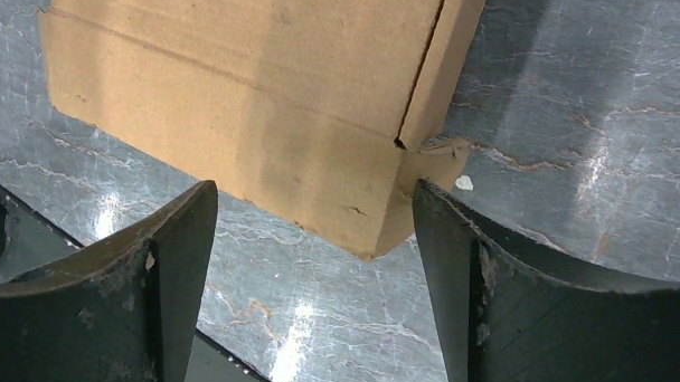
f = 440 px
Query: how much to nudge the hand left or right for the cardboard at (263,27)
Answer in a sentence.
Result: To line the gripper up with the cardboard at (263,27), it needs to move 0.017 m to the left.
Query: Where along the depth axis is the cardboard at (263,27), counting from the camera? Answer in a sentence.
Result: The camera sees the cardboard at (263,27) at a depth of 0.150 m.
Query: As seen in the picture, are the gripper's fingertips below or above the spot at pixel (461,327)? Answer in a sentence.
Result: The gripper's fingertips appear above the spot at pixel (461,327) in the picture.
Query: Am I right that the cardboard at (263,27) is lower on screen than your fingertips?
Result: No.
